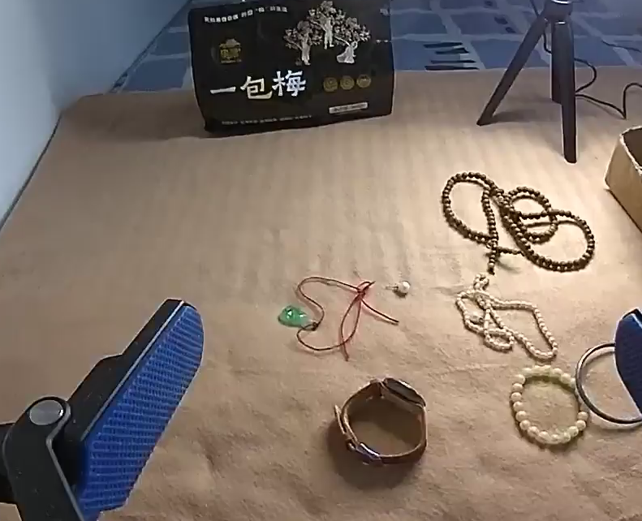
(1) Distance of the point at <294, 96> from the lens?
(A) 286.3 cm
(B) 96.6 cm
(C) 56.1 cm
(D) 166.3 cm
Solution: C
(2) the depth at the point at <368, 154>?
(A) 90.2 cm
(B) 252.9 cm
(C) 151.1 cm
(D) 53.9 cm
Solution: D
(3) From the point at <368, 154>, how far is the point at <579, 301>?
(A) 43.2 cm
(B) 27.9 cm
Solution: B
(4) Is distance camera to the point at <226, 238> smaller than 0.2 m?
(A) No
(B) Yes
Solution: A
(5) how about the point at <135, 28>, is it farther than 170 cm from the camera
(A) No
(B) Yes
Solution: A
